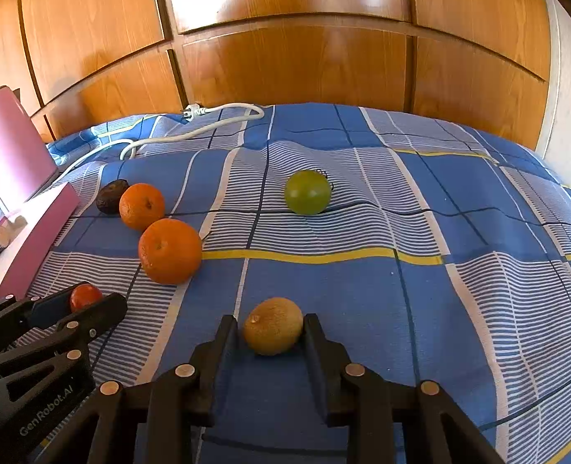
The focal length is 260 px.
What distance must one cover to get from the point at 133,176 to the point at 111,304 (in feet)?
0.562

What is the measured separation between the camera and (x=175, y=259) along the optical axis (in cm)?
13.1

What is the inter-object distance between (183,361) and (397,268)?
5.08 inches

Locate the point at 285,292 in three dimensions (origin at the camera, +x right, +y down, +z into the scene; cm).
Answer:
(0.0, 3.3, 13.6)

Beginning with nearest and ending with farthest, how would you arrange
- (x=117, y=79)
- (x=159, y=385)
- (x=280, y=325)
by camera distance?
(x=159, y=385), (x=280, y=325), (x=117, y=79)

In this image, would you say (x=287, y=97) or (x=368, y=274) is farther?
(x=287, y=97)

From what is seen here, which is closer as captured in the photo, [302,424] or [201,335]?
[302,424]

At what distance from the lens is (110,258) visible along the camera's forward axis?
0.164m

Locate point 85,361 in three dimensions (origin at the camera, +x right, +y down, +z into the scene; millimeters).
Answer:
(-80, 50, 69)

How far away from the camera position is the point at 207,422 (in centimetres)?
5.7

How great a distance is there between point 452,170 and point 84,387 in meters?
0.329

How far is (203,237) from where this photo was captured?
17.4 centimetres

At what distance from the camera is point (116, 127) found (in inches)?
15.19

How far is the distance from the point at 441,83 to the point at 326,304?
0.444 meters

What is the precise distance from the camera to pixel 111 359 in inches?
4.06

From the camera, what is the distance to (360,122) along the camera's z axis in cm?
31.2

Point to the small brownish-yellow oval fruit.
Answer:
[273,325]

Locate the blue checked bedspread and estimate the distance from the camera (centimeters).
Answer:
[419,296], 12.4 centimeters

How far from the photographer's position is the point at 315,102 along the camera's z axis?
1.268 ft
